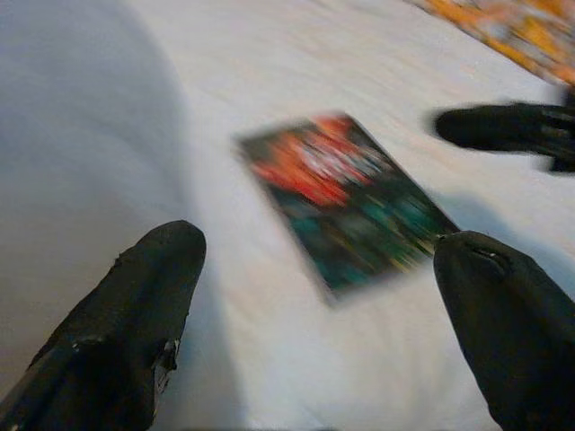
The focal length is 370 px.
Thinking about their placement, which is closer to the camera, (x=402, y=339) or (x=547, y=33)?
(x=402, y=339)

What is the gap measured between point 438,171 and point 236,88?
0.261 metres

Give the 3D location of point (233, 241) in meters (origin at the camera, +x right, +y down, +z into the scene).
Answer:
(-0.047, 0.020, 0.305)

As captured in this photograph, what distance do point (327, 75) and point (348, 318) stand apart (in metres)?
0.359

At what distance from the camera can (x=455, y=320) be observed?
0.089m

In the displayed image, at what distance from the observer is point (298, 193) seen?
34.8cm

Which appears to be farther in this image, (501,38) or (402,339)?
(501,38)

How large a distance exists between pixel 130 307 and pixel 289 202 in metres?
0.278

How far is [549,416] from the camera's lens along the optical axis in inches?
2.48

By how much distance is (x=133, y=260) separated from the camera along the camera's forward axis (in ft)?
0.253

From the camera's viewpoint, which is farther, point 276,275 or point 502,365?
point 276,275

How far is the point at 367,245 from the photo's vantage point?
1.060ft

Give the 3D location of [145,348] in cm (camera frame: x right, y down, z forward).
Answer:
(-2.6, 2.4, 6.7)

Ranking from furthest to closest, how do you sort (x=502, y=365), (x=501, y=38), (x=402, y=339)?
(x=501, y=38) > (x=402, y=339) > (x=502, y=365)

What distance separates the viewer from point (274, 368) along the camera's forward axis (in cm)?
25.2

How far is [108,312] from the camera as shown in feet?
0.207

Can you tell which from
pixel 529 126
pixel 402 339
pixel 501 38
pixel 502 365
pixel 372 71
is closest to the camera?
pixel 502 365

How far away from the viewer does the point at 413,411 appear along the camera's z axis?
284mm

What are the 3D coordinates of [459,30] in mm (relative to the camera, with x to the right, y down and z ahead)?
(315, -347, 678)

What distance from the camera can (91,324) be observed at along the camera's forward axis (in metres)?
0.061

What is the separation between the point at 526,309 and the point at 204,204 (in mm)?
285

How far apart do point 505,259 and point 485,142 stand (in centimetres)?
19.1

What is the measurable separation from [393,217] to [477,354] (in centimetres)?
27.5
